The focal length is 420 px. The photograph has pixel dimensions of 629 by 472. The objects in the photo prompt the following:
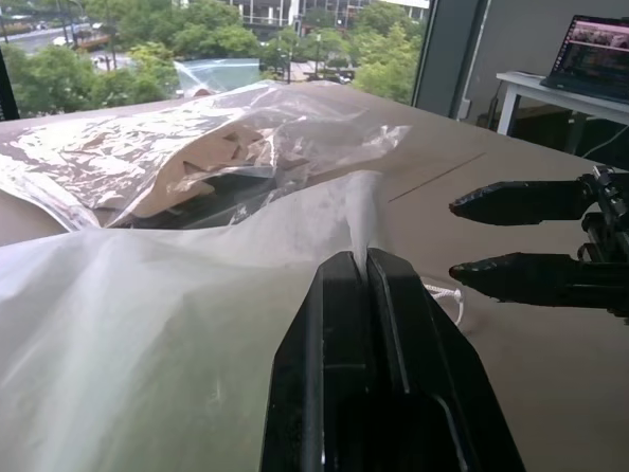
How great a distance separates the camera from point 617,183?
0.179m

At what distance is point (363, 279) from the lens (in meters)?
0.083

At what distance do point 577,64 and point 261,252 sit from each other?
120.2cm

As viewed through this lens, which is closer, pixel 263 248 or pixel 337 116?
pixel 263 248

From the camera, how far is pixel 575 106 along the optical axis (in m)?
0.963

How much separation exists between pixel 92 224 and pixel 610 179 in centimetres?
27.0

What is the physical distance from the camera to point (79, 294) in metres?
0.113

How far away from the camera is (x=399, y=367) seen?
2.32 inches

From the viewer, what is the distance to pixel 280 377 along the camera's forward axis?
6.2cm

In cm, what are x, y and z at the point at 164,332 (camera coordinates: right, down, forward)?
(-3.3, 2.1, 9.1)

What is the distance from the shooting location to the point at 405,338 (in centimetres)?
6.3

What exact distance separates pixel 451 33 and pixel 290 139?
754mm

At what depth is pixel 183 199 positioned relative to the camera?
0.276m

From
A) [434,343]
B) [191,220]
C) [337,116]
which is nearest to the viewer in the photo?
[434,343]

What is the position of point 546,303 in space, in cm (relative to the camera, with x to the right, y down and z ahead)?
(9.6, 2.8, 17.0)

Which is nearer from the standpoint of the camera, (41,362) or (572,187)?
(41,362)

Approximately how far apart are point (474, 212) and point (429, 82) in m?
0.884

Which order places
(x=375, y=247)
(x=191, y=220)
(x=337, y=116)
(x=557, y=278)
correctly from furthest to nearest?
(x=337, y=116) → (x=191, y=220) → (x=557, y=278) → (x=375, y=247)

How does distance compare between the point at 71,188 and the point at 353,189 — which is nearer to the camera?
the point at 353,189

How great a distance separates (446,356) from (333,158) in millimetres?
344

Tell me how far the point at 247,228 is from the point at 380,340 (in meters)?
0.091

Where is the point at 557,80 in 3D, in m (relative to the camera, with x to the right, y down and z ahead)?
(0.595, -0.381, 1.013)

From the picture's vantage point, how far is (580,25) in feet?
3.263
